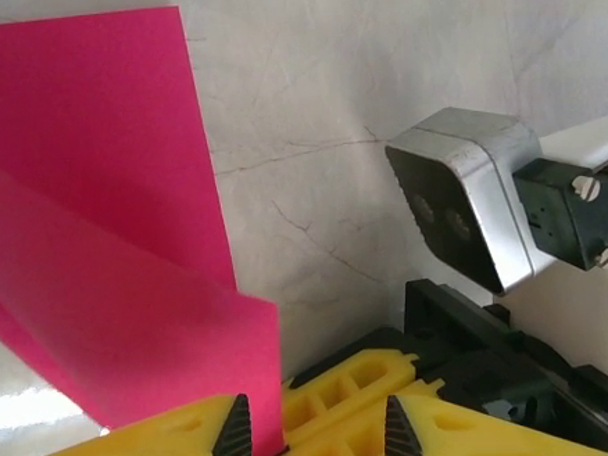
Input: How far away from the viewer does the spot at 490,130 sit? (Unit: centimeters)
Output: 13
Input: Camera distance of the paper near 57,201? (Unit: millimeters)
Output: 112
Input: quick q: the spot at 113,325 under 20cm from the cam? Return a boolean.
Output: true
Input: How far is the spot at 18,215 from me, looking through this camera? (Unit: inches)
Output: 4
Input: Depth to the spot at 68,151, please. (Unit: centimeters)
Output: 11
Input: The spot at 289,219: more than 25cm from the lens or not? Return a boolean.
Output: false
